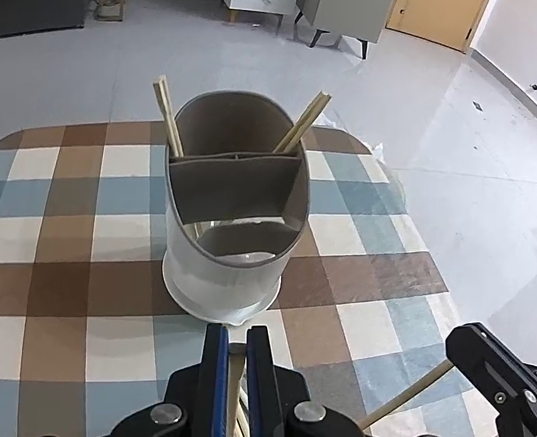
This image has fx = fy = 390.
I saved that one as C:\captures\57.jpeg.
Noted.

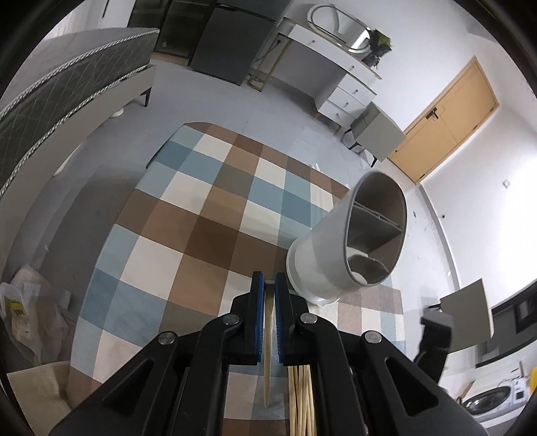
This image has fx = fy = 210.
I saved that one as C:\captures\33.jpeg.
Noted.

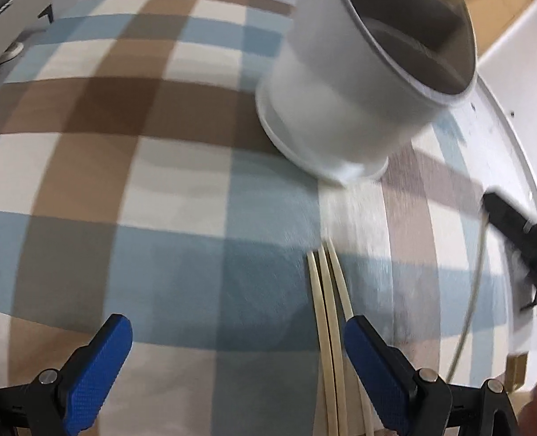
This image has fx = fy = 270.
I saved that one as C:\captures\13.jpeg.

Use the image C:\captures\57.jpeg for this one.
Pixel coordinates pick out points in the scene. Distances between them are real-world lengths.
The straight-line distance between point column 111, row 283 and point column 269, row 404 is 320 mm.
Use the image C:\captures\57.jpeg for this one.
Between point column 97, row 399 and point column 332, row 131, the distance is 521 mm.
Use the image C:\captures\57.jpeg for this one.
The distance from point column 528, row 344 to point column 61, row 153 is 1201 mm.
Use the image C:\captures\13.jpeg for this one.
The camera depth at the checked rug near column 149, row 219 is 147 mm.
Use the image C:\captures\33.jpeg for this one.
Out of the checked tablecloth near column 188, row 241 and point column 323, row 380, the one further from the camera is the checked tablecloth near column 188, row 241.
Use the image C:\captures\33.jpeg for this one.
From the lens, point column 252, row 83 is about 1517 mm away.
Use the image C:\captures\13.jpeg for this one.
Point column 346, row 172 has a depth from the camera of 180 mm.
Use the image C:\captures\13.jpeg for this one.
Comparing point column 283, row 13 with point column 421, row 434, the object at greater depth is point column 283, row 13.
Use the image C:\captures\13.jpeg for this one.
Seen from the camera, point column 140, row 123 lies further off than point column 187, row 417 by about 56 mm.
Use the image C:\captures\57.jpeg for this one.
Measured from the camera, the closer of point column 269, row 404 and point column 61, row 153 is point column 269, row 404.
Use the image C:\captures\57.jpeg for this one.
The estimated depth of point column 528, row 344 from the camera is 894 mm.
